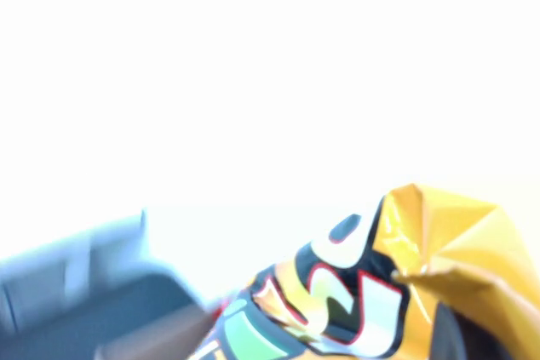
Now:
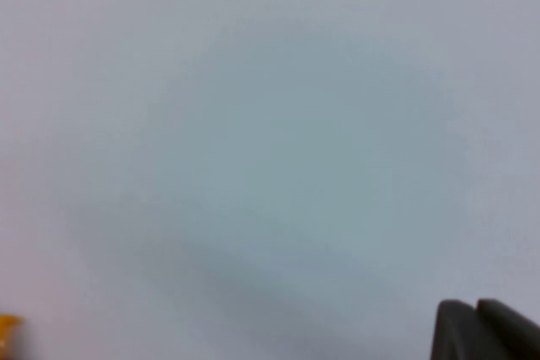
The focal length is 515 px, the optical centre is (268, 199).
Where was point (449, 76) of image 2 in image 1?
out of view
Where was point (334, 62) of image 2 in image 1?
out of view
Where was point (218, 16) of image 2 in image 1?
out of view
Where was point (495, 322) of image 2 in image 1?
on the gripper
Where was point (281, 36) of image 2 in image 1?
out of view
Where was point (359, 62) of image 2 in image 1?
out of view
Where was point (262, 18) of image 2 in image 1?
out of view
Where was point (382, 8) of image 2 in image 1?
out of view
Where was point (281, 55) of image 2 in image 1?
out of view
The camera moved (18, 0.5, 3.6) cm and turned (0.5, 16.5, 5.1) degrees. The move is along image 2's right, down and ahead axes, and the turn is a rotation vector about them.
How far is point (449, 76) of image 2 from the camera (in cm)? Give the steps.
Same point in image 1: out of view, so can't triangulate
Depth ~ 26.1 cm
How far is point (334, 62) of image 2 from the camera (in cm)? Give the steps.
Same point in image 1: out of view, so can't triangulate
Depth ~ 27.5 cm
